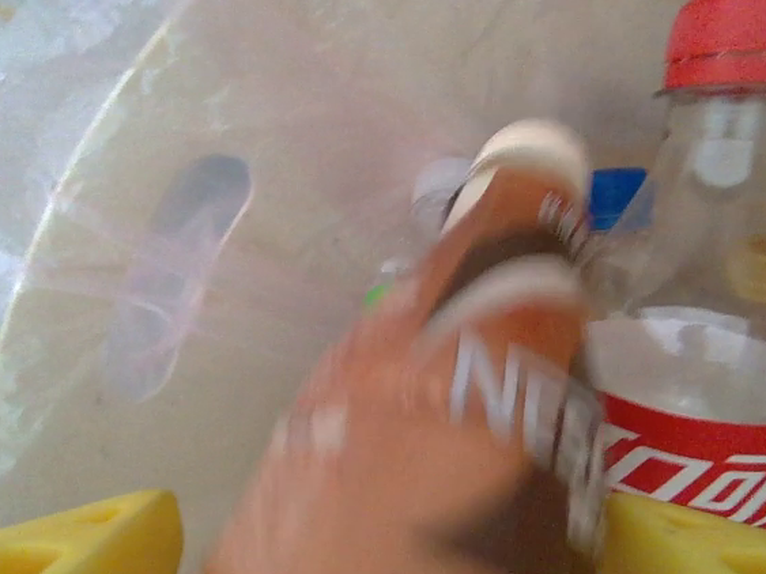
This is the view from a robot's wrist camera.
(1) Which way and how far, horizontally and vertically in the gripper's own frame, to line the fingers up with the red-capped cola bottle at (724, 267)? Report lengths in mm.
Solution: right by 70 millimetres, then up by 33 millimetres
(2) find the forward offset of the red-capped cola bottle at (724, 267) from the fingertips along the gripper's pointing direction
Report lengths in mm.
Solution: 36 millimetres
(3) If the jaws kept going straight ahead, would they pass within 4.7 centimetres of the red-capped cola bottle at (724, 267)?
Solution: no
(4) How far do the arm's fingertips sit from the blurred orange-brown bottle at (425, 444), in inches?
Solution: 1.2 inches
